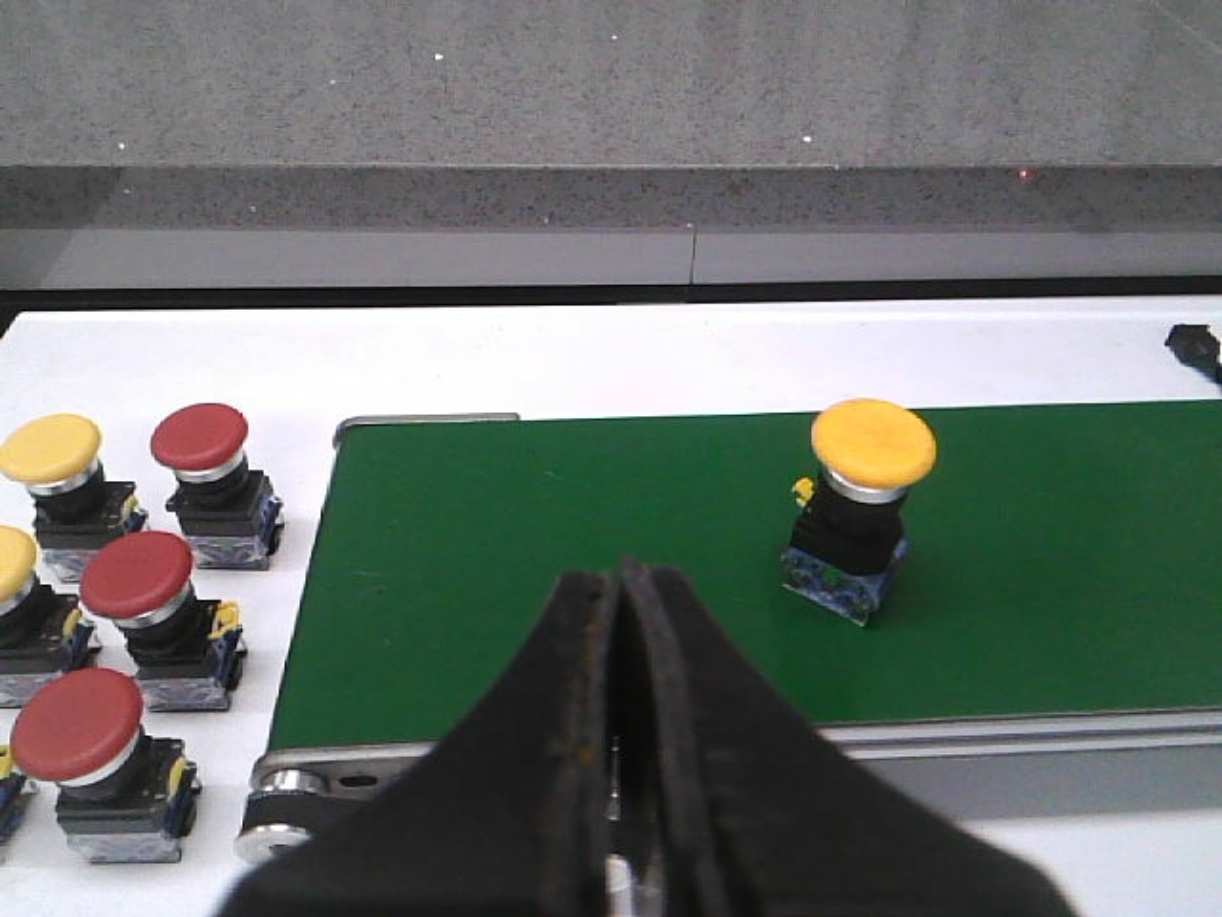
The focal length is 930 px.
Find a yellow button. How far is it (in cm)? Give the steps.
Pixel: (875, 444)
Opposite edges: (812, 444), (934, 444)
Apparent size = 934 − 812 = 122 px
Real size ≈ 3.8 cm
Depth = focal length × real size ÷ apparent size = 930 × 3.8 ÷ 122 = 29.0 cm
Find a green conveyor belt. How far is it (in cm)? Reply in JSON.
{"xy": [1058, 591], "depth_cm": 34.4}
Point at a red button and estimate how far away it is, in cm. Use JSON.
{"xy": [79, 725], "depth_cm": 29.8}
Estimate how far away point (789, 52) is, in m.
0.648
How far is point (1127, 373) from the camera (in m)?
0.544
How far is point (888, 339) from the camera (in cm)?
56.6
